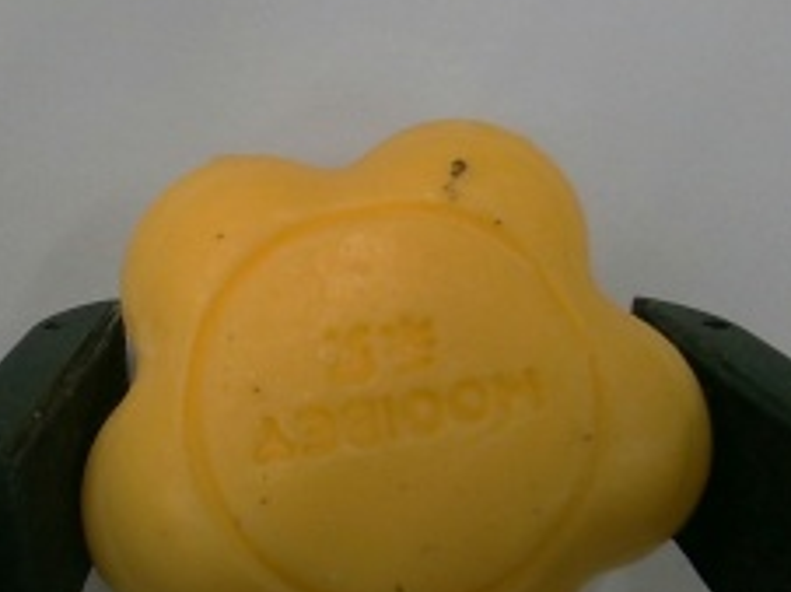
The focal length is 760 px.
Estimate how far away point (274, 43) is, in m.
0.116
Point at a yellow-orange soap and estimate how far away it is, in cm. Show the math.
Pixel: (404, 439)
Endpoints: (141, 221), (584, 581)
Apparent span = √((584 − 141)² + (581 − 221)²) = 571 px
True span ≈ 5.0 cm
Depth = focal length × true span / apparent span = 760 × 5.0 / 571 = 6.7 cm
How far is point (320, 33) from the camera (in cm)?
11.7
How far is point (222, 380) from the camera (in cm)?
6.3
